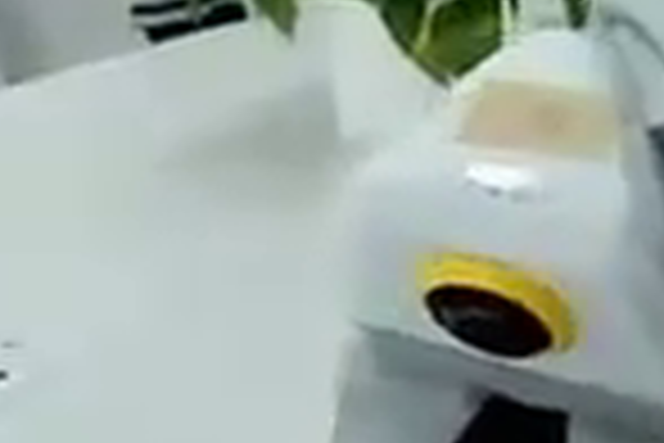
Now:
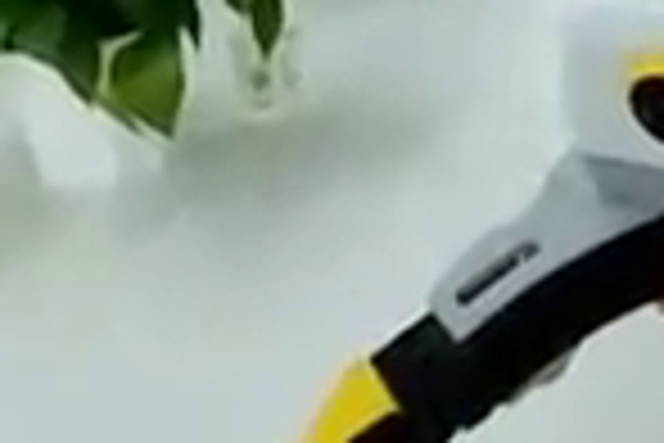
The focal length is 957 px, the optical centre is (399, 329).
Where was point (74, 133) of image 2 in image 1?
[379, 82]
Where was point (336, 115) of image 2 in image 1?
hidden
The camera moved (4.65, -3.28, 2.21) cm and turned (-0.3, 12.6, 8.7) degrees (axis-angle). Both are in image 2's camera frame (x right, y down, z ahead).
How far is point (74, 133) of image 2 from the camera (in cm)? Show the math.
Same point in image 1: (379, 82)
Lens distortion: too large to triangulate
Depth by eye ≈ 72.8 cm
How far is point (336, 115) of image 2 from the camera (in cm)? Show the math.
Same point in image 1: hidden, so can't triangulate
Depth by eye ≈ 92.1 cm
